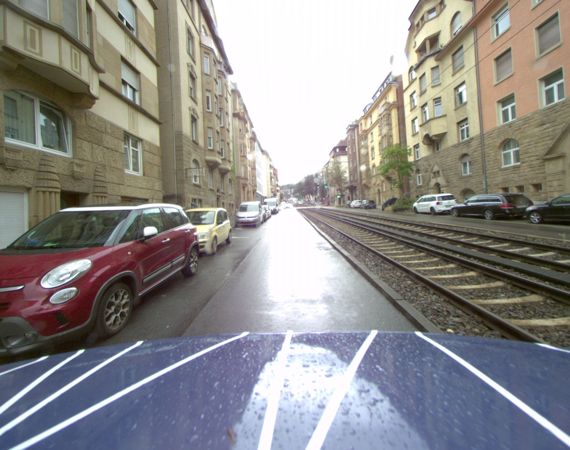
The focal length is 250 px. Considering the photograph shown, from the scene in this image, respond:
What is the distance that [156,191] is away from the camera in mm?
12879

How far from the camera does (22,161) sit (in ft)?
21.3

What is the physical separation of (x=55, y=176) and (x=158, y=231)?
554 centimetres

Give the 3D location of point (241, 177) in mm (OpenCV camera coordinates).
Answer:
(-6254, -6899, 35401)

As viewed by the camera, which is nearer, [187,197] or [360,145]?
[187,197]

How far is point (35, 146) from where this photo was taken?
22.8 ft

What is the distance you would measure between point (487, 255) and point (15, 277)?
30.7 ft

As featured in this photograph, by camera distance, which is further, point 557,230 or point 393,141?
point 393,141

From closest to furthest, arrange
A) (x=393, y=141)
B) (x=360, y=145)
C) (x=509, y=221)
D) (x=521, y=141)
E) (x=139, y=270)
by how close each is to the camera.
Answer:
1. (x=139, y=270)
2. (x=509, y=221)
3. (x=521, y=141)
4. (x=393, y=141)
5. (x=360, y=145)

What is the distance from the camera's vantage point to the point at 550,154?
14.5 metres

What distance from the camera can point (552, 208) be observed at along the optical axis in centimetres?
1081

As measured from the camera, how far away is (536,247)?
7008 mm

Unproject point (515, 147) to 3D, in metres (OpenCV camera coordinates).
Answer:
(17.03, -5.76, 17.71)

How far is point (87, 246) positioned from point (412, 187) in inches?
1369

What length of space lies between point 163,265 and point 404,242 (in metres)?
8.33

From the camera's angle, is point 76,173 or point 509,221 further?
point 509,221

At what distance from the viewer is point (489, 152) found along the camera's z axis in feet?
62.9

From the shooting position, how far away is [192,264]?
587cm

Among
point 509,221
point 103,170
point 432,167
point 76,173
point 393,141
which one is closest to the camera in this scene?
point 76,173

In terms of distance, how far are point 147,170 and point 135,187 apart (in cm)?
131

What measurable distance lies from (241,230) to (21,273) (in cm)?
1348

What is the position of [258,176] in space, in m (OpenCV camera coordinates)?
(-5.89, -10.87, 54.64)

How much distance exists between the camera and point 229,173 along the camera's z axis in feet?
94.0
